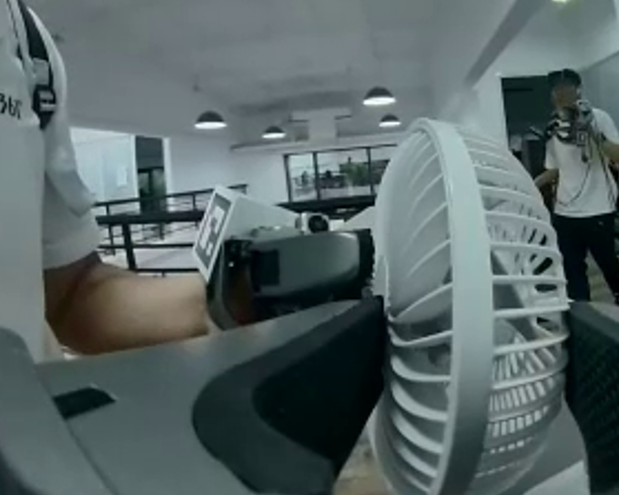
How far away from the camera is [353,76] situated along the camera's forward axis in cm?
519.2

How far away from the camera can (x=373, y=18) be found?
167.78 inches

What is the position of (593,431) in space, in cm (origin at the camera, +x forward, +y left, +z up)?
(6.6, -6.4, -5.5)

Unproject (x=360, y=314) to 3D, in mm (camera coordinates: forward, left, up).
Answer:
(99, -13, -19)

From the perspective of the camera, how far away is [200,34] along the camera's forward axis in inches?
185.25

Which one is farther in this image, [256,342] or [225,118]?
[225,118]

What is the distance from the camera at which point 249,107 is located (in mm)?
5987

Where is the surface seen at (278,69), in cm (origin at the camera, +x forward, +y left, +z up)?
(546.5, 70.8, 289.2)

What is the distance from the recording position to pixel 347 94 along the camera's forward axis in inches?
207.46

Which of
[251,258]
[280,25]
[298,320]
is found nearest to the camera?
[298,320]

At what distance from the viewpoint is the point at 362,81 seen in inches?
202.87

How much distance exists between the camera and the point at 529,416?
7.7 cm

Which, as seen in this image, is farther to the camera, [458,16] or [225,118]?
[225,118]

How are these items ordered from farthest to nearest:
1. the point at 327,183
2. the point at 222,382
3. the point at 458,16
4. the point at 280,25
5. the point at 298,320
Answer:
1. the point at 327,183
2. the point at 280,25
3. the point at 458,16
4. the point at 298,320
5. the point at 222,382

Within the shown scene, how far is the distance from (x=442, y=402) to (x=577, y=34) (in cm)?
501.7

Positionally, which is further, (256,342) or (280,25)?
(280,25)

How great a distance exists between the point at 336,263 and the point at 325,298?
2.2 centimetres

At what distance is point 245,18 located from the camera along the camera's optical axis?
169.43 inches

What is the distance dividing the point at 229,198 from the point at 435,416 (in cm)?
22.0

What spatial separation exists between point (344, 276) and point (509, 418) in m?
0.101

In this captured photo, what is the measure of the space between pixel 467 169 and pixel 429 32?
5.618 meters

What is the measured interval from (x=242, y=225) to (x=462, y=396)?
213mm

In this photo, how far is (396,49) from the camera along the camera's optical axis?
4856mm
